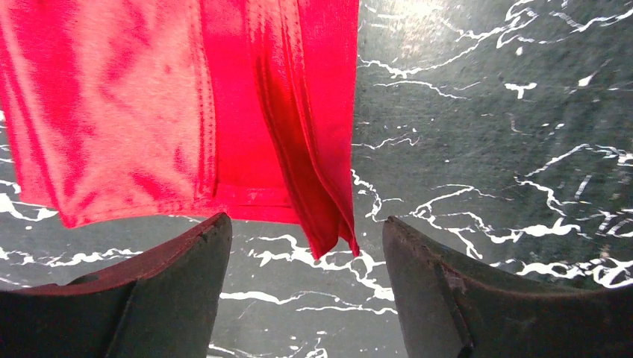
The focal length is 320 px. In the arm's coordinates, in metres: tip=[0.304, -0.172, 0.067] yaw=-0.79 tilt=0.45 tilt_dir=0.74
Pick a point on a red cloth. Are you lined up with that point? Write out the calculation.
Red cloth: pixel (178, 98)
Where the gripper would land: (304, 184)
Offset right in the picture ≈ -0.070 m
Offset up in the picture ≈ 0.045 m
Picture right, in the arm's axes = (cos(yaw), sin(yaw)) = (cos(-0.79), sin(-0.79)) = (0.704, -0.710)
Picture up, in the arm's axes = (-sin(yaw), cos(yaw)) = (0.710, 0.704)
Move = offset right × picture right + offset up × picture up = -0.070 × (0.704, -0.710) + 0.045 × (0.710, 0.704) = (-0.017, 0.081) m
Goal = tip + move = (0.304, -0.172) + (-0.017, 0.081) = (0.287, -0.091) m
Length of the move = √((-0.017)² + 0.081²) = 0.083 m
Lined up (within 0.02 m)? 0.083 ≥ 0.02, so no
